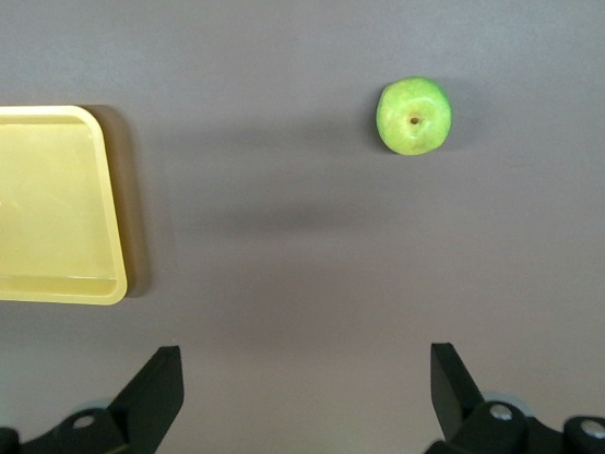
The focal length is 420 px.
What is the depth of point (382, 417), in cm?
59.3
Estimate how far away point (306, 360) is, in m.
0.583
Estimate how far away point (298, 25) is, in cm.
46.0
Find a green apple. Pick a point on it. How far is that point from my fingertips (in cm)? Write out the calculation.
Where the fingertips would meet: pixel (306, 351), depth ≈ 16.4 cm
Green apple: pixel (413, 115), depth ≈ 40.9 cm
Ahead = object depth − fingertip depth = 40.9 − 16.4 = 24.5 cm
Right of the fingertips ≈ 8.7 cm
Down from the fingertips ≈ -14.0 cm
Total distance = √(ahead² + right² + down²) = √(24.5² + 8.7² + (-14.0)²) = 29.5 cm
